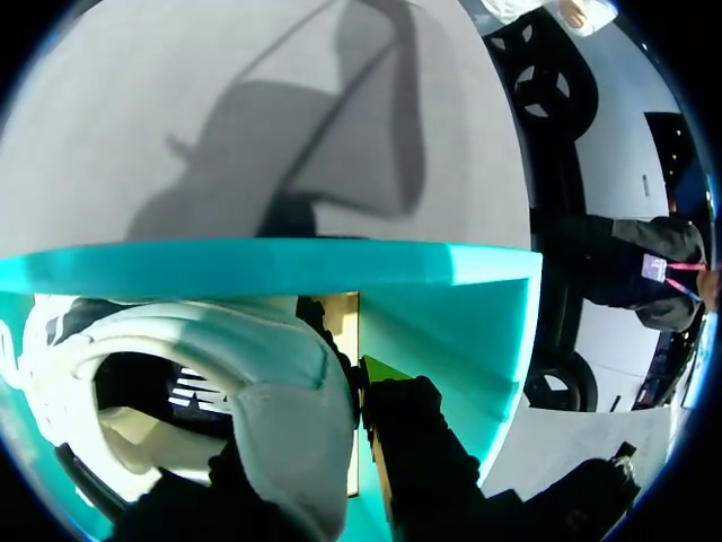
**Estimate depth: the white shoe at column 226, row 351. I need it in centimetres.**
7.0 cm

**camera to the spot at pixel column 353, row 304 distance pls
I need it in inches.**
7.2 in

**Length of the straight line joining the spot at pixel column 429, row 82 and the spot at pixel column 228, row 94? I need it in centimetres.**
21.2 cm

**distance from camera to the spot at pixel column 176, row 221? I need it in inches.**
5.3 in

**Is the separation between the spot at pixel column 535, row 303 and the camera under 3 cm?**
no

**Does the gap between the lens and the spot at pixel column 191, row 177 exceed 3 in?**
yes

